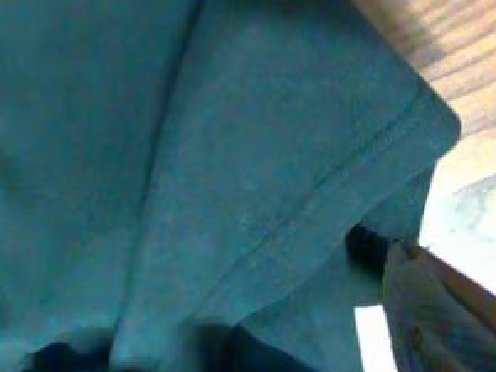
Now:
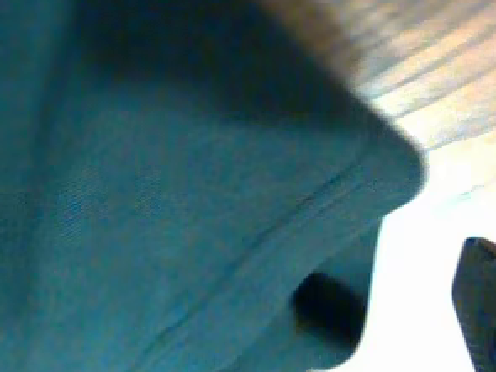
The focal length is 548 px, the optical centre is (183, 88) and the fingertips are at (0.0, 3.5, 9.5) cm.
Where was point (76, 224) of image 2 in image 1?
[189, 143]
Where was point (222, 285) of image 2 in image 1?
[290, 223]
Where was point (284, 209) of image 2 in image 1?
[348, 152]
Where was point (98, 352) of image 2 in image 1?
[190, 263]
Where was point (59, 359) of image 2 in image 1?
[162, 260]
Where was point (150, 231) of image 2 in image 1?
[241, 162]
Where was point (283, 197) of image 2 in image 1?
[347, 142]
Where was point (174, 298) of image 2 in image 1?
[251, 226]
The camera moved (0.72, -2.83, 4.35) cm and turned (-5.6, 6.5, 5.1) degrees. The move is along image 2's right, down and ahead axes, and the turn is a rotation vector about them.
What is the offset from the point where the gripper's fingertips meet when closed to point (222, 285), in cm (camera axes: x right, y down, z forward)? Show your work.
In image 1: (290, 223)
Lens distortion: small
With the camera's turn undone = (290, 223) rotated by (5.6, -6.5, -5.1) degrees = (234, 159)
Shift in y = 159 - 285 = -126 px
Pixels from centre = 159 - 88 = 71 px
Depth = (focal length * move down - pixels from centre * move ahead) / shift = (548 * (-2.83) - 71 * 4.35) / (-126) = (-1550.84 - 308.85) / (-126) = -1859.69 / (-126) = 14.8 cm
Right of the camera = (x - centre x) * depth / focal length = (222 - 183) * 14.8 / 548 = 1.1 cm
Down from the camera = (y - centre y) * depth / focal length = (285 - 88) * 14.8 / 548 = 5.3 cm
Offset = (right, down, depth) - fingertips = (1.1, 5.3, 14.8) - (0.0, 3.5, 9.5) = (1.1, 1.8, 5.3) cm
If I closed now, would that point be between the fingertips? no
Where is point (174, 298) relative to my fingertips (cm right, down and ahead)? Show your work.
In image 1: (251, 226)
Lens distortion: small
With the camera's turn undone = (251, 226) rotated by (5.6, -6.5, -5.1) degrees = (197, 166)
Shift in y = 166 - 298 = -132 px
Pixels from centre = 166 - 88 = 78 px
Depth = (focal length * move down - pixels from centre * move ahead) / shift = (548 * (-2.83) - 78 * 4.35) / (-132) = (-1550.84 - 339.3) / (-132) = -1890.14 / (-132) = 14.3 cm
Right of the camera = (x - centre x) * depth / focal length = (174 - 183) * 14.3 / 548 = -0.2 cm
Down from the camera = (y - centre y) * depth / focal length = (298 - 88) * 14.3 / 548 = 5.5 cm
Offset = (right, down, depth) - fingertips = (-0.2, 5.5, 14.3) - (0.0, 3.5, 9.5) = (-0.2, 2.0, 4.8) cm
If I closed now, would that point be between the fingertips? no
